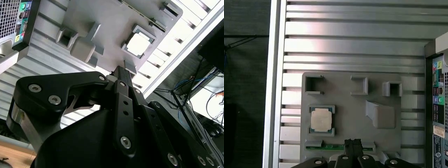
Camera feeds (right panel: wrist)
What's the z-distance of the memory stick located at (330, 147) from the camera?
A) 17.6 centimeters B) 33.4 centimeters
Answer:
B
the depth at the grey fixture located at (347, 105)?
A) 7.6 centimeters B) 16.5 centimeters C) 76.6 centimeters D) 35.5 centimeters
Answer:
D
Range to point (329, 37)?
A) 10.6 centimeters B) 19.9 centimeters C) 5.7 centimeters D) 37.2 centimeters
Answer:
D
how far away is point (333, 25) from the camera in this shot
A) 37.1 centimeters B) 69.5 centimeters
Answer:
A
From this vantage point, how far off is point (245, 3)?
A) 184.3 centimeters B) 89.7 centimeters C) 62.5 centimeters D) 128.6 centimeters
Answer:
D
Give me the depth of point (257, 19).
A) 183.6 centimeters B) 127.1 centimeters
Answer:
B
